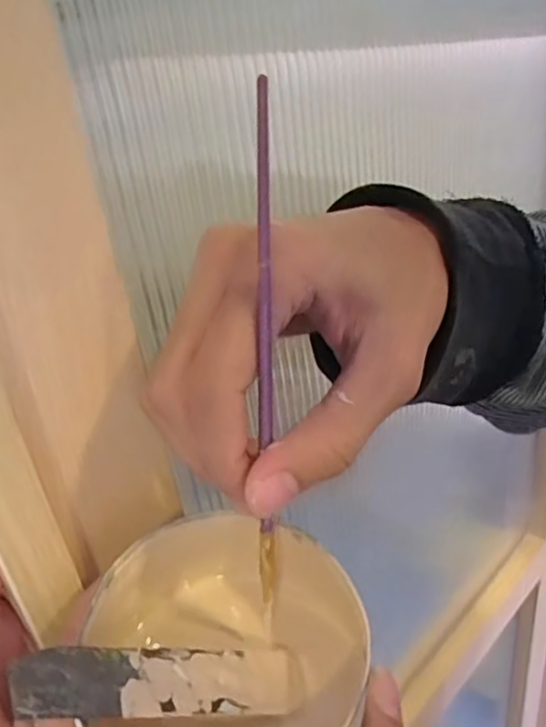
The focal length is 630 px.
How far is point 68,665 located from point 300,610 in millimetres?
80

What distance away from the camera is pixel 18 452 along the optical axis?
0.191 meters

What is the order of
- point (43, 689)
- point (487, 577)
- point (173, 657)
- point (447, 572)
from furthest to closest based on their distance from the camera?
point (447, 572) > point (487, 577) > point (173, 657) > point (43, 689)

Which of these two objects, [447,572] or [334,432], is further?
[447,572]

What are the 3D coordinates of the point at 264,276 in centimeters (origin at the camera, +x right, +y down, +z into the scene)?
(-0.2, -2.3, 17.0)

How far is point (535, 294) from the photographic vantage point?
26.0 cm

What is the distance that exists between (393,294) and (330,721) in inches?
5.15

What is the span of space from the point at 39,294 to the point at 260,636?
0.134m

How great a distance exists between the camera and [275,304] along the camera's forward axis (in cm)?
17.6

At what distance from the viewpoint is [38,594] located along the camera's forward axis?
0.686 feet

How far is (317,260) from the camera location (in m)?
0.183

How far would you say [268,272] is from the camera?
0.556 feet

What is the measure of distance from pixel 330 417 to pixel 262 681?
0.084m

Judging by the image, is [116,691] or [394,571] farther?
[394,571]

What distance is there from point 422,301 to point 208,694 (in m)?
0.136

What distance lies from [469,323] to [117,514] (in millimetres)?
151

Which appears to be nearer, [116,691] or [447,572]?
[116,691]

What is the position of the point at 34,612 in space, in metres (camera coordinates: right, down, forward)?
(-0.079, 0.082, 0.211)

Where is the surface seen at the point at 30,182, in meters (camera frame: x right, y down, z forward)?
(-0.069, -0.052, 0.178)

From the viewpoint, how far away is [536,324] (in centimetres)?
26.4

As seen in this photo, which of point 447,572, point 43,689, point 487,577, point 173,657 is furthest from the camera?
point 447,572

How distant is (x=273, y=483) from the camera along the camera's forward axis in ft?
0.586

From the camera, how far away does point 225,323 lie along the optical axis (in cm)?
17.9
